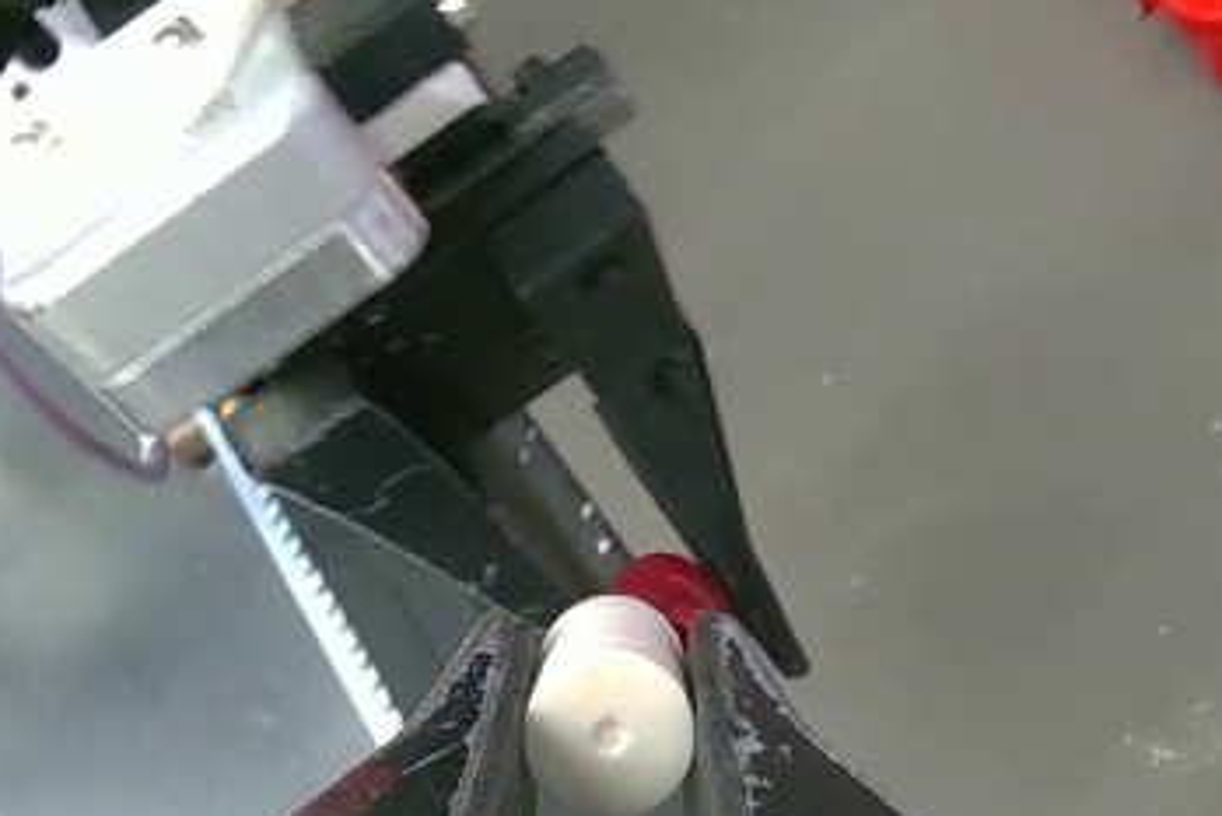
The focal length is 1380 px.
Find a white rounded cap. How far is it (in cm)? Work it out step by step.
Position in the image: (611, 712)
Edges: (530, 707), (691, 707)
Apparent span = 691 - 530 = 161 px
Real span ~ 1.4 cm
Depth = focal length * real span / apparent span = 1380 * 1.4 / 161 = 12.0 cm
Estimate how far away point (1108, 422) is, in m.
0.483
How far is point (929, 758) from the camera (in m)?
0.474
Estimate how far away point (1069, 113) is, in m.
0.522
